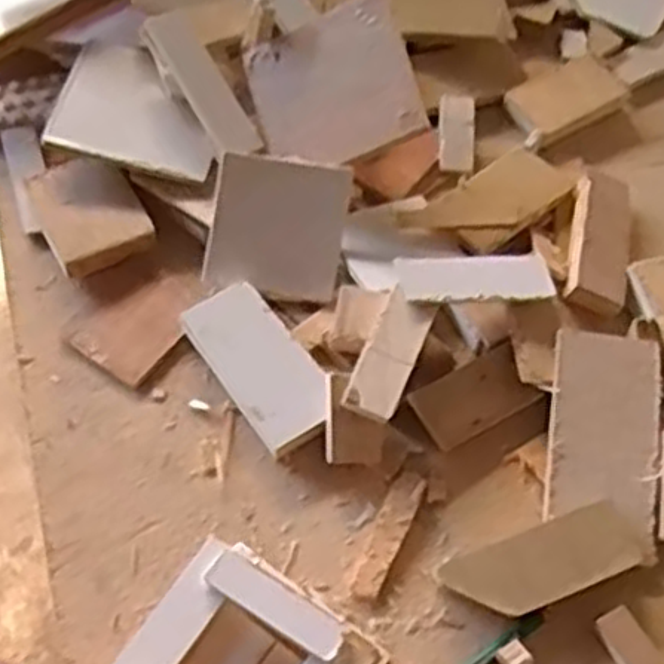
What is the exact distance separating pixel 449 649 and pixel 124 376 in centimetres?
24.0

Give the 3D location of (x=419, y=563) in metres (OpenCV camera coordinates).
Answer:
(0.046, 0.122, 0.481)

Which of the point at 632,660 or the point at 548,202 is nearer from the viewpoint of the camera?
the point at 632,660

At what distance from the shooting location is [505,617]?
1.517 ft

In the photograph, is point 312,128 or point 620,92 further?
point 620,92

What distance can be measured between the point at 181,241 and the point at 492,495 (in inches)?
9.63

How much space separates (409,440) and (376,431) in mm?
20

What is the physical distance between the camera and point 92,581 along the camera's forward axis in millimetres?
477

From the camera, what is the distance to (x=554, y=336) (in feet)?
1.742

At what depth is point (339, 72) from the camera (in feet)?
1.932

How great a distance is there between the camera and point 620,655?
1.478 feet

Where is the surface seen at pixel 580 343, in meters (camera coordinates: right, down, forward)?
(0.141, 0.007, 0.527)

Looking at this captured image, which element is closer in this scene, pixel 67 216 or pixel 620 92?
pixel 67 216

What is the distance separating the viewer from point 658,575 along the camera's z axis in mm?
484

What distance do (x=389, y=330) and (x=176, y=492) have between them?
0.148 meters

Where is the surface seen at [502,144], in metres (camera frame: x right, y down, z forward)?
(0.115, -0.125, 0.637)

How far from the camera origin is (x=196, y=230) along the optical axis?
0.579 metres

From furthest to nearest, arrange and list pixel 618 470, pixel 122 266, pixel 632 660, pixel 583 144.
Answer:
pixel 583 144 > pixel 122 266 > pixel 618 470 > pixel 632 660

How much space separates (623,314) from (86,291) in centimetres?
32.5

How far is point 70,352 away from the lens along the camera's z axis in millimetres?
550

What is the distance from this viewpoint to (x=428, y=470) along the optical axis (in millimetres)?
509

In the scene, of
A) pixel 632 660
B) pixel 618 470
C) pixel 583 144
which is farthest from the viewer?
pixel 583 144

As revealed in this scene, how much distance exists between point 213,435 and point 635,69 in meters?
0.402
